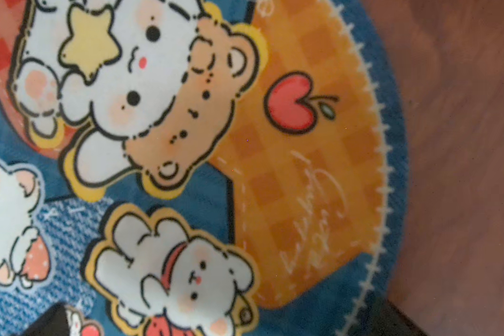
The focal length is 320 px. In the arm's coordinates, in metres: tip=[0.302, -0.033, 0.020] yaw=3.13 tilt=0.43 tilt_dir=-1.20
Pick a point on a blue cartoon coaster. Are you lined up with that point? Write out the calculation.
Blue cartoon coaster: pixel (147, 152)
Where the gripper would land: (226, 292)
Offset right in the image ≈ -0.025 m
Offset up in the image ≈ 0.043 m
Image right, in the arm's axes = (cos(yaw), sin(yaw)) = (cos(3.13), sin(3.13)) = (-1.000, 0.012)
Image up, in the arm's axes = (-sin(yaw), cos(yaw)) = (-0.012, -1.000)
Move = offset right * image right + offset up * image up = -0.025 * (-1.000, 0.012) + 0.043 * (-0.012, -1.000) = (0.024, -0.043) m
New position = tip + move = (0.302, -0.033) + (0.024, -0.043) = (0.326, -0.076) m
Length of the move = sqrt(0.024^2 + (-0.043)^2) = 0.049 m
Lined up (within 0.02 m)? 0.049 >= 0.02, so no
